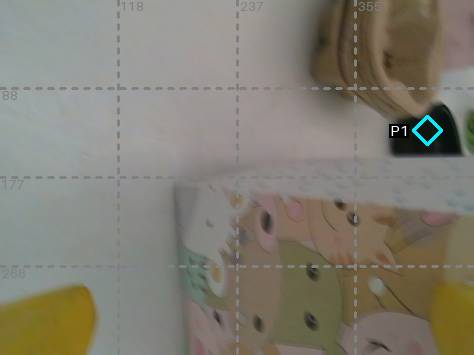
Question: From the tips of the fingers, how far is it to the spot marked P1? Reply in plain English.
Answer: Straight-line range from the fingertips to the spot marked P1: 31.8 centimetres.

